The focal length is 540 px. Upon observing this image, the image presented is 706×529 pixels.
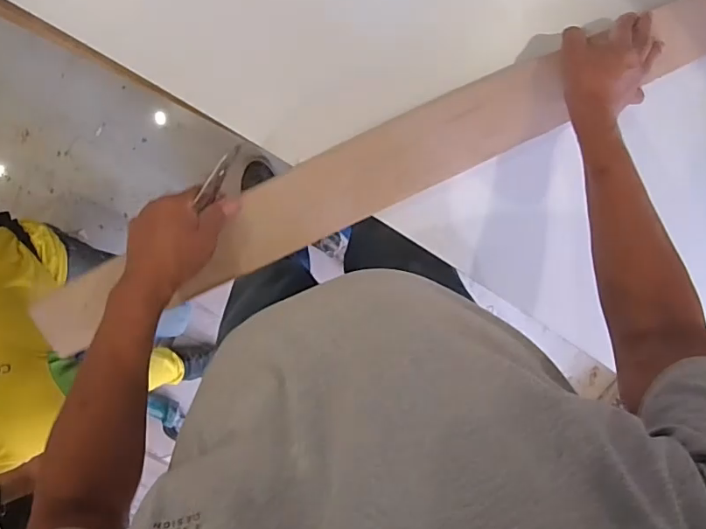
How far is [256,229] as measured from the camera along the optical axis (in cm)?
54.6

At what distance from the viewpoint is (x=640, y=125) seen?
22.52 inches

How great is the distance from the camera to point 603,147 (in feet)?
1.48

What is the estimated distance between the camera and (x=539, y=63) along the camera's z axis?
1.810ft

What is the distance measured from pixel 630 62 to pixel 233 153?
1.334 ft

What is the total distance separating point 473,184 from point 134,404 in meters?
0.41

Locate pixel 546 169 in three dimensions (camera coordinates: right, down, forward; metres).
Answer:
(0.223, -0.105, 0.583)

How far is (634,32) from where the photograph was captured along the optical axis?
479 millimetres

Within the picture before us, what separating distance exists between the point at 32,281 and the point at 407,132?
80.0 cm

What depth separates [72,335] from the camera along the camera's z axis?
1.868 feet

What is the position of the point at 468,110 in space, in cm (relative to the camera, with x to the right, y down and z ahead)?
(12.7, -16.5, 55.6)

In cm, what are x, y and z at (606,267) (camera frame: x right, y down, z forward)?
(22.4, 0.6, 43.8)

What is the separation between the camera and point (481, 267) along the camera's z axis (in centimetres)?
60.1

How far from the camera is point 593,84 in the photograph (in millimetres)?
459

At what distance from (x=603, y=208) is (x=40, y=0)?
0.61 m

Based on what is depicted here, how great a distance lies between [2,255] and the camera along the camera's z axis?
93.0 centimetres
